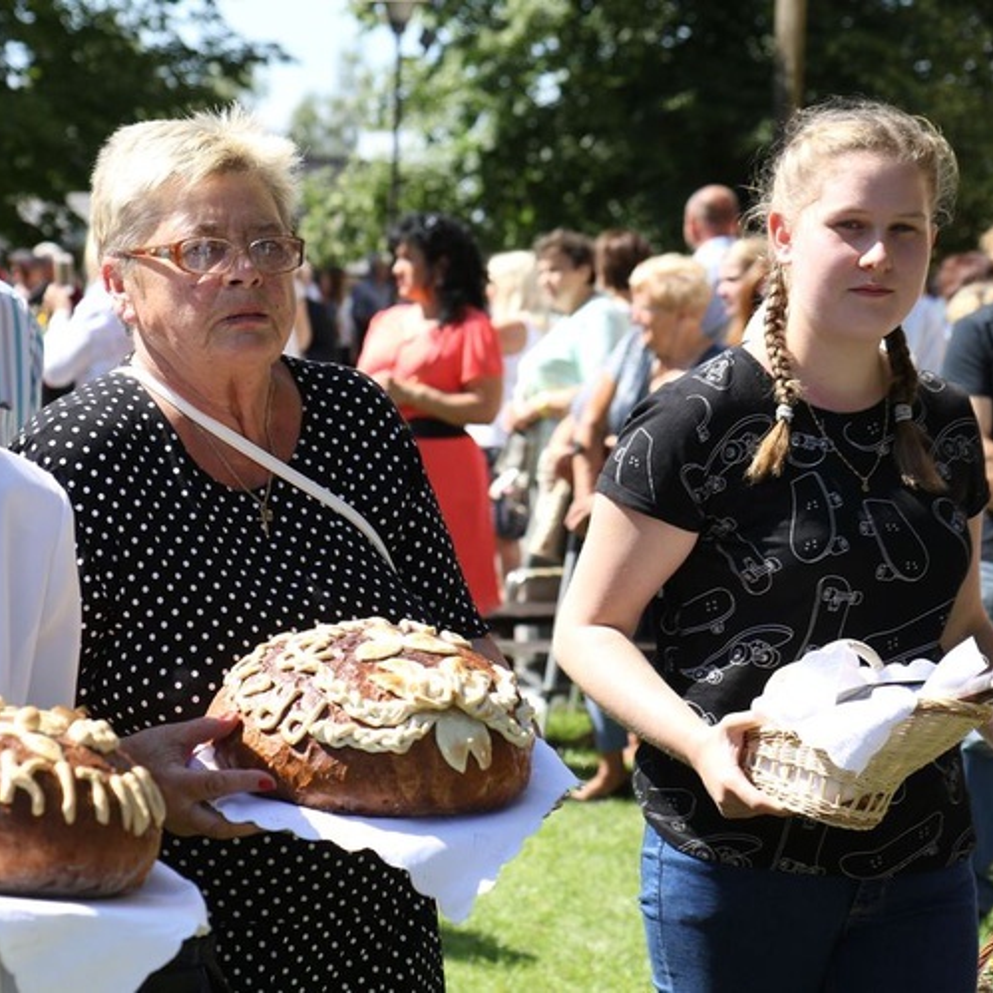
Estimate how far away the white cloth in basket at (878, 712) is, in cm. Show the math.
Edge pixels: (820, 750), (973, 637)
Real size ≈ 26.3 cm
Size in the image = √((973 - 820)² + (750 - 637)²) = 190 px
Focal length ≈ 1910 px
Distance = focal length × real size / size in the image = 1910 × 26.3 / 190 = 264.4 cm
